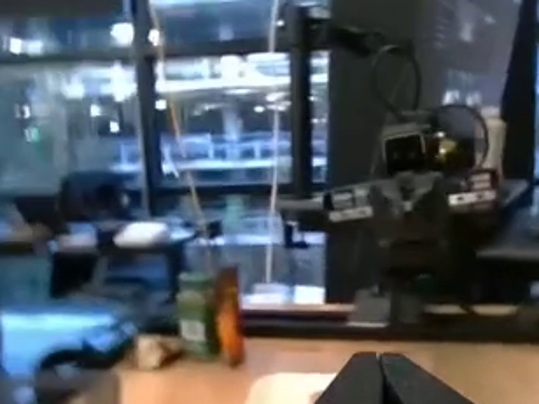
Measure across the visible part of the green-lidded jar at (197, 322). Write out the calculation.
Actual size ≈ 10.3 cm
Edges: (194, 273), (199, 355)
Apparent size = √((199 - 194)² + (355 - 273)²) = 82 px
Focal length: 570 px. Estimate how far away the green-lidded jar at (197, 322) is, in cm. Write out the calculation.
Depth = focal length × actual size / apparent size = 570 × 10.3 / 82 = 71.6 cm
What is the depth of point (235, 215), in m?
3.476
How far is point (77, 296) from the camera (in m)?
3.161
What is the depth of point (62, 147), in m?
3.313
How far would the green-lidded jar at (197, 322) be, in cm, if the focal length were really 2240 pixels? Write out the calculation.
Depth = focal length × actual size / apparent size = 2240 × 10.3 / 82 = 281.4 cm
